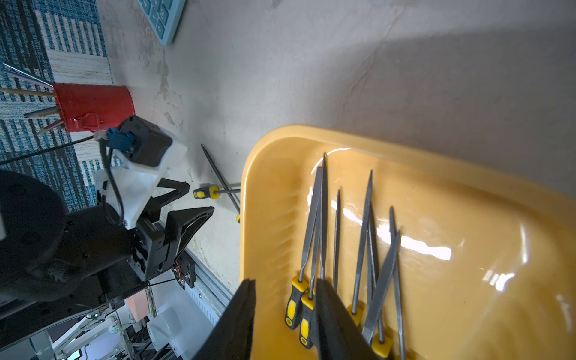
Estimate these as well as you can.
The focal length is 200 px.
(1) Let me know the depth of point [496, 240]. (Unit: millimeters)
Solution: approx. 110 millimeters
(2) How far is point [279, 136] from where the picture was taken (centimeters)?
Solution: approx. 10.8 centimeters
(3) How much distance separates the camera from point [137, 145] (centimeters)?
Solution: approx. 17.9 centimeters
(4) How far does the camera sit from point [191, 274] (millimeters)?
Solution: approx. 435 millimeters
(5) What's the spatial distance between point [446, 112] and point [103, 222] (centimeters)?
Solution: approx. 28.1 centimeters
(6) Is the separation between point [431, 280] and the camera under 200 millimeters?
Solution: yes
